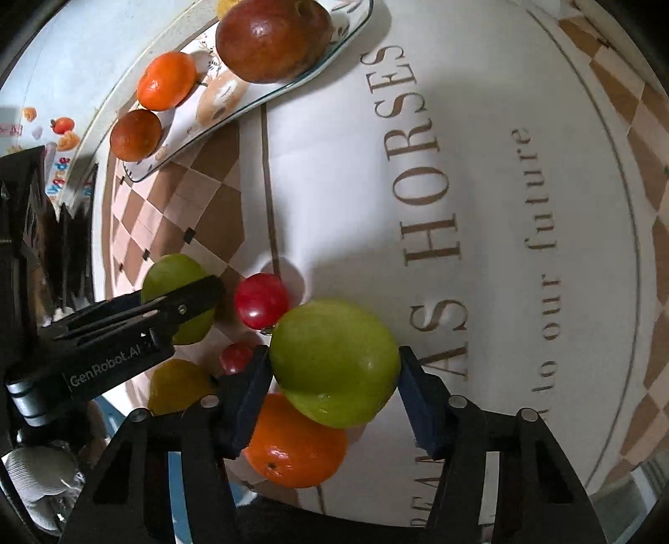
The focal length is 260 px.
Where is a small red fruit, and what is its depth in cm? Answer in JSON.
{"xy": [261, 299], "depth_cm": 13.1}
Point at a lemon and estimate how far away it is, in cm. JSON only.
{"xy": [178, 386], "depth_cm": 15.0}
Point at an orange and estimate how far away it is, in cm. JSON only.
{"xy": [294, 443], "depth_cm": 11.0}
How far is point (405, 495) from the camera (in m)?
0.133
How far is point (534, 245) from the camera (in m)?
0.098
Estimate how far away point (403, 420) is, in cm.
13.1
